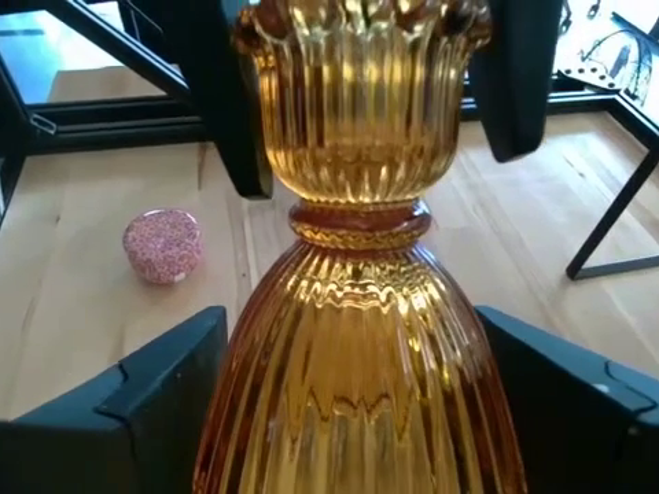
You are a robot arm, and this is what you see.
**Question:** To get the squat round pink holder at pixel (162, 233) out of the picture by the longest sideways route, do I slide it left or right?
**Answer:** right

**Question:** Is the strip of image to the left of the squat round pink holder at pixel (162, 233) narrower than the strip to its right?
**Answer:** yes

